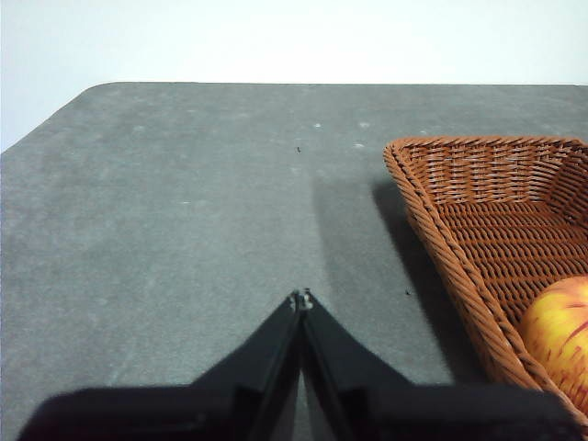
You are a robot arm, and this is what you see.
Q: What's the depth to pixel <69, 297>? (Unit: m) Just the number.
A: 0.289
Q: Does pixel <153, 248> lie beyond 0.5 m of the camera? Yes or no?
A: No.
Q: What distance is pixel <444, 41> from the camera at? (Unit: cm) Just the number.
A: 70.4
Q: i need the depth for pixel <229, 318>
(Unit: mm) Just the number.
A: 277
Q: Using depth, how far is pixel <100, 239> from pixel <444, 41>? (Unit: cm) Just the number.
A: 62.7
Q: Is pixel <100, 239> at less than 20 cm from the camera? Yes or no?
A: No.
